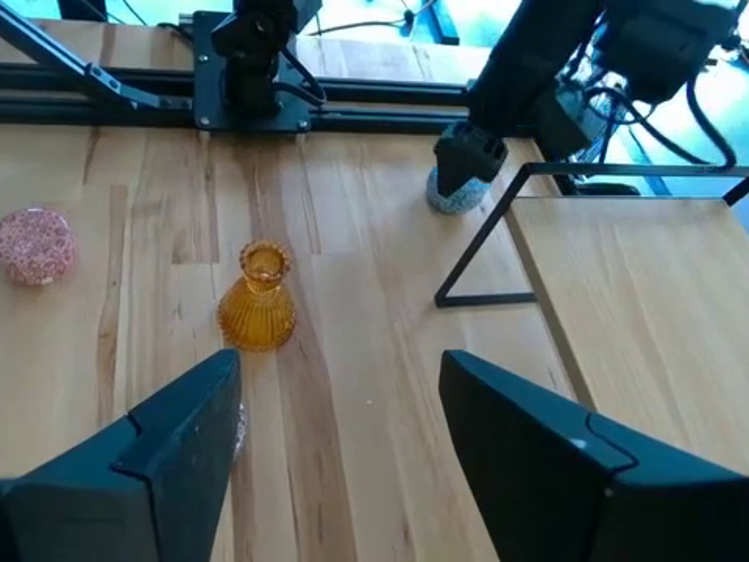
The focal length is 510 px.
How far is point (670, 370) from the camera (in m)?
0.310
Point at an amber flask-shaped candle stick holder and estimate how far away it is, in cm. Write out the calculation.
Pixel: (255, 306)
Opposite edges: (223, 296), (289, 296)
Size in pixels = 289 - 223 = 66 px
True size ≈ 5.7 cm
Distance = focal length * true size / size in pixels = 510 * 5.7 / 66 = 44.0 cm
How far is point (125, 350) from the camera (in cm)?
41.7
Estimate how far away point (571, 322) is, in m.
0.320
